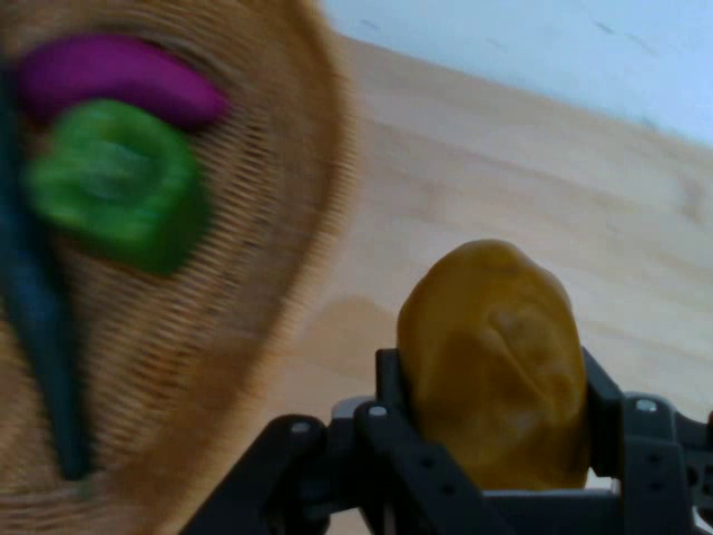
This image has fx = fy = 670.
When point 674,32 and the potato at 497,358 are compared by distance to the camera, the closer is the potato at 497,358.
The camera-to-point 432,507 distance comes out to 99 millimetres.
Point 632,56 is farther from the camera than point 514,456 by 278 millimetres.
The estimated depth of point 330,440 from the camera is 138 millimetres.
